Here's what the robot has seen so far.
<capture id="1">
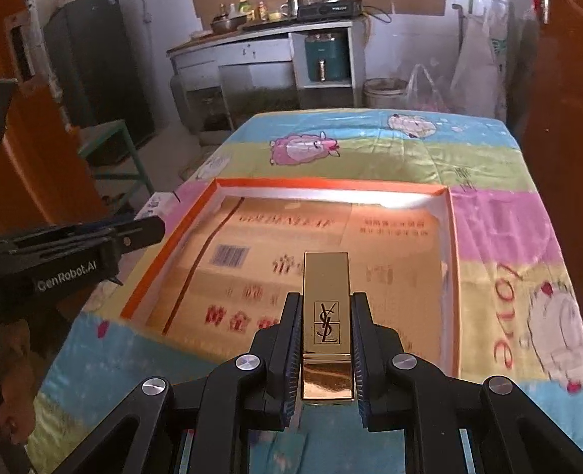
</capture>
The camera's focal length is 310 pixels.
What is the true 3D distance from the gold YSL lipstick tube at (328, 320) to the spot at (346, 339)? 1.0 centimetres
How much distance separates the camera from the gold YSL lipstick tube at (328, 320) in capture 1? 11.1 centimetres
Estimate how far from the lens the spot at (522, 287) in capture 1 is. 23.5 centimetres
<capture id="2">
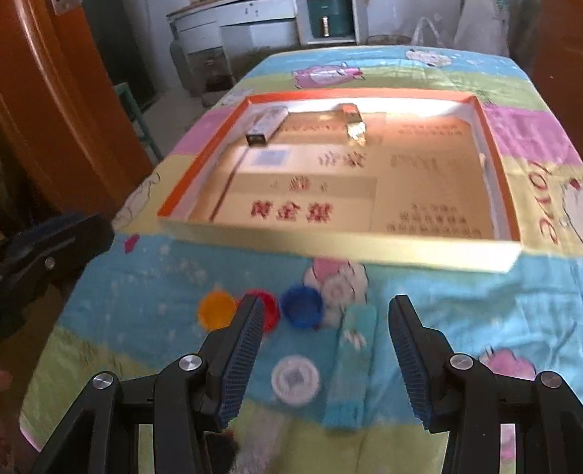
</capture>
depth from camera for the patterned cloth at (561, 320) 15.2 centimetres
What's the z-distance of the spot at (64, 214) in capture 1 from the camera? 29.8 centimetres
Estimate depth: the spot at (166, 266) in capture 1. 33.4 centimetres
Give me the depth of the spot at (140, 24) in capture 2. 204.0 centimetres
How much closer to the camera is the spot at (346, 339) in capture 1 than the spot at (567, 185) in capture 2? 11.6 centimetres
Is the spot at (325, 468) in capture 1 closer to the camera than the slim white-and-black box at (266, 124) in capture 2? yes
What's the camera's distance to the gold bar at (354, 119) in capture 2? 31.5 centimetres
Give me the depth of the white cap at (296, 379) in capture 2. 17.3 centimetres
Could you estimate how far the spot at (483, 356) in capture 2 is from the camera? 15.9 centimetres
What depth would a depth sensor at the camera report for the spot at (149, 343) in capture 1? 27.9 centimetres
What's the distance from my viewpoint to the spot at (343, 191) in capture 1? 36.0 centimetres
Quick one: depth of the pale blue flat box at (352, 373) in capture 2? 17.0 centimetres
